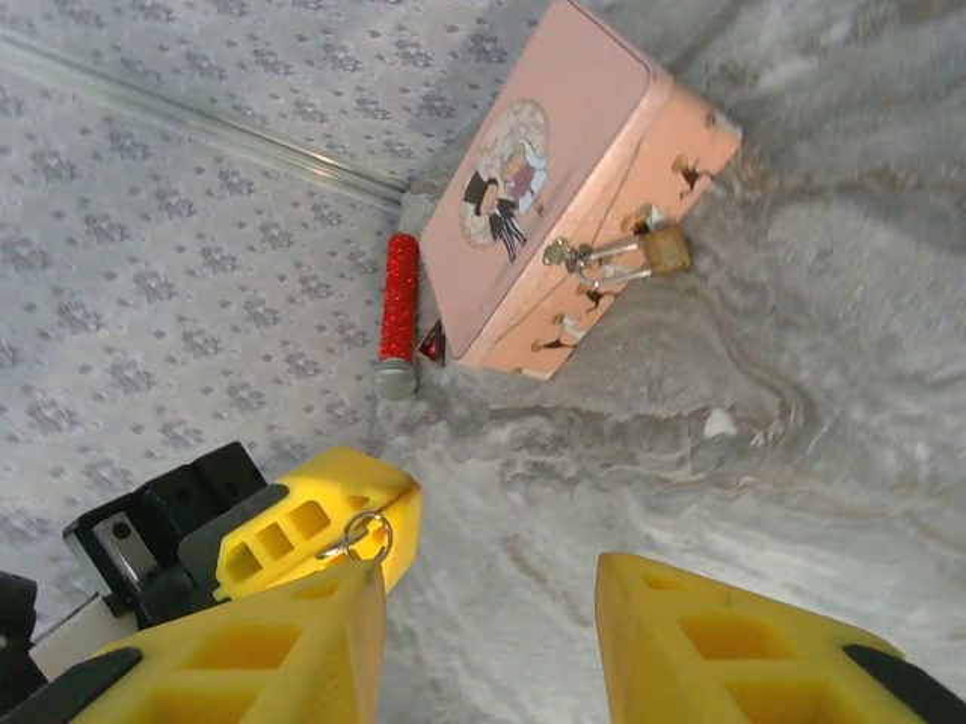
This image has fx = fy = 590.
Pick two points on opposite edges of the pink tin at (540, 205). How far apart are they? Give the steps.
Actual size ≈ 24.1 cm
Edge pixels: (444, 327), (655, 63)
Size in the image = √((655 - 444)² + (327 - 63)²) = 338 px
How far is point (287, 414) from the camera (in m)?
0.780
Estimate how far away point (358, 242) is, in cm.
89.2
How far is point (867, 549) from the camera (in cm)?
26.7
